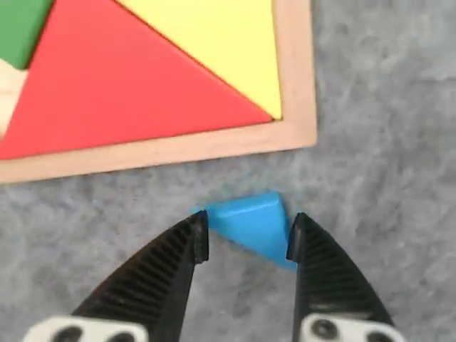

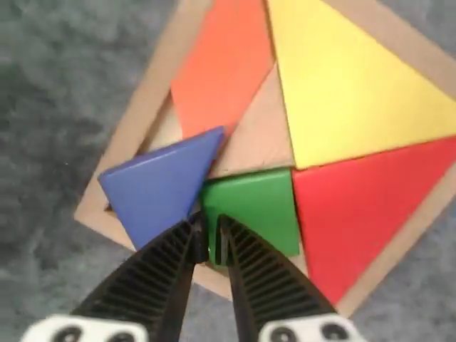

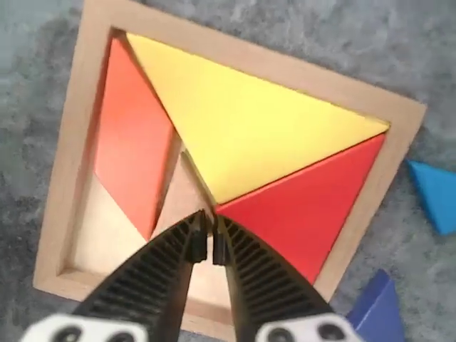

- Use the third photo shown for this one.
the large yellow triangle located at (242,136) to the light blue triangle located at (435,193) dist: 7.6 cm
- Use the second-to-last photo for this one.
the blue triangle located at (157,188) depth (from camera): 10.9 cm
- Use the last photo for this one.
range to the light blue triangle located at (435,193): 12.2 cm
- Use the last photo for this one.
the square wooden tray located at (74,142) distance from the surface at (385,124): 11.2 cm
